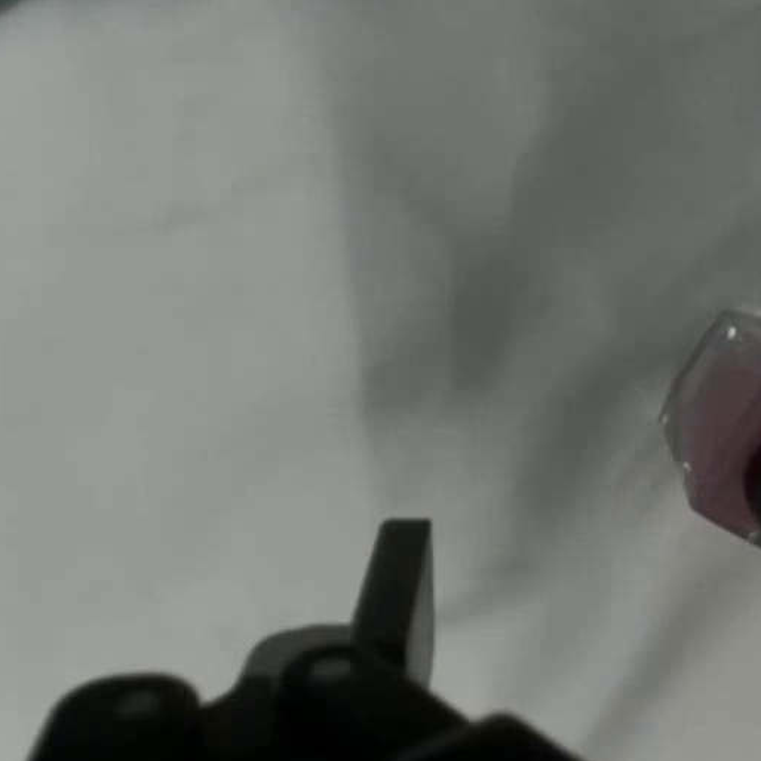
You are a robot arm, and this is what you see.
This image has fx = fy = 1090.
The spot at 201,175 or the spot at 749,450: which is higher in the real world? spot at 749,450
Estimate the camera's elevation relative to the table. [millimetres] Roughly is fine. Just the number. 205
